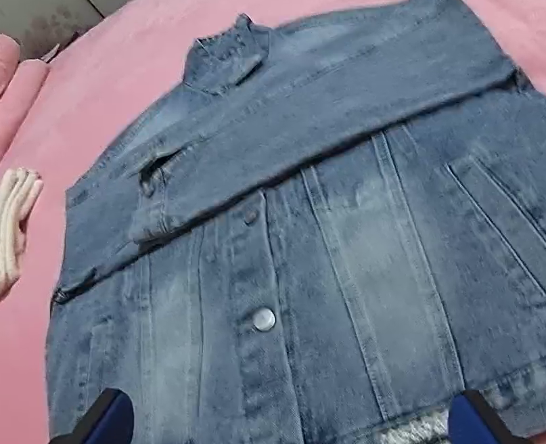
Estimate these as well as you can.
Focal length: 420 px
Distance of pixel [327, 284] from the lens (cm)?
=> It's about 30.6 centimetres away.
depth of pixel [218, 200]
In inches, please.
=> Approximately 16.6 inches.
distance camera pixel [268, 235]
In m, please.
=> Depth: 0.367 metres.
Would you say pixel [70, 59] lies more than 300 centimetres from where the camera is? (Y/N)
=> N
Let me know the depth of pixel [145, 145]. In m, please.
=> It's 0.571 metres away.
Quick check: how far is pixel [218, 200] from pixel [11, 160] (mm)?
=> Around 975 millimetres, point to point.
